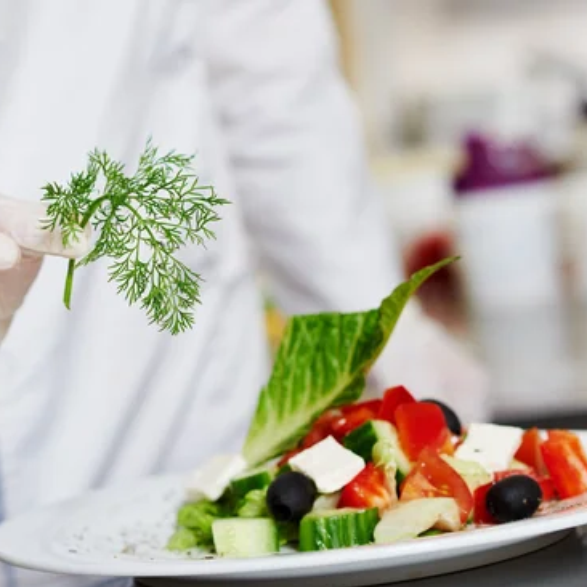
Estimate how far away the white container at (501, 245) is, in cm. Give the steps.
Edge pixels: (508, 186), (508, 309)
Real span ≈ 12.3 cm
Span in the image = 309 − 186 = 123 px
Focal length ≈ 2050 px
Distance = focal length × real span ÷ span in the image = 2050 × 12.3 ÷ 123 = 205.0 cm
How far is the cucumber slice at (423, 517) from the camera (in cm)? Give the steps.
Edge pixels: (374, 528), (460, 511)
Real span ≈ 3.5 cm
Span in the image = √((460 − 374)² + (528 − 511)²) = 88 px
Distance = focal length × real span ÷ span in the image = 2050 × 3.5 ÷ 88 = 81.5 cm
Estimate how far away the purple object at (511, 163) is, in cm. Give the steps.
Edge pixels: (453, 186), (556, 168)
Real span ≈ 10.4 cm
Span in the image = √((556 − 453)² + (186 − 168)²) = 105 px
Distance = focal length × real span ÷ span in the image = 2050 × 10.4 ÷ 105 = 203.0 cm
